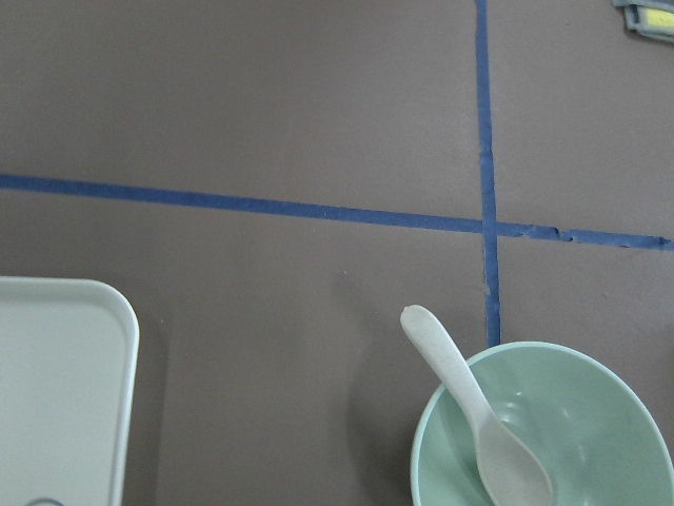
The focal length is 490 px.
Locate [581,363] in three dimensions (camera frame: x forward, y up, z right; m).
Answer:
(0.259, -0.057, 0.129)

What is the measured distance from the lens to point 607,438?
0.268 m

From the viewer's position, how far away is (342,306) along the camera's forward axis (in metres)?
0.311

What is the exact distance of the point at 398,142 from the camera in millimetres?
350

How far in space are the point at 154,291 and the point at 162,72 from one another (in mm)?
160

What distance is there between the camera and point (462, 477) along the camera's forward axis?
0.900ft

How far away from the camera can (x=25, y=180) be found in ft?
1.037

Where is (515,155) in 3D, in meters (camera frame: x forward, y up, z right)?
(0.356, 0.073, 0.129)

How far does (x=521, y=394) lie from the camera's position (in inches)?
11.26

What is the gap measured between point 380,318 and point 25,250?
0.225m

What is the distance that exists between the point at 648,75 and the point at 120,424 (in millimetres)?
456

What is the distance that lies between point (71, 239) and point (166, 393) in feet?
0.378

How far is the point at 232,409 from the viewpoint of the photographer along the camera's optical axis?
28.6 cm

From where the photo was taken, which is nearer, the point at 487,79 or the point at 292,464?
the point at 292,464

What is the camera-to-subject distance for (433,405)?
24.1 cm

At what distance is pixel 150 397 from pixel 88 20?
0.274 meters

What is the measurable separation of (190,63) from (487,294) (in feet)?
0.866

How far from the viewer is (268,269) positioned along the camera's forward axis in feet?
1.028

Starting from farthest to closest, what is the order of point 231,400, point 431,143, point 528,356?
point 431,143
point 231,400
point 528,356

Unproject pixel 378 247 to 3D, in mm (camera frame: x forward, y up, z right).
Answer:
(325, 6, 27)

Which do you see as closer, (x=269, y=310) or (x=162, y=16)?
(x=269, y=310)

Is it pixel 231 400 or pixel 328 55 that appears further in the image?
pixel 328 55

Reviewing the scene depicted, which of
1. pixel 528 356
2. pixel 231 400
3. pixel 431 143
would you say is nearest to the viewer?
pixel 528 356
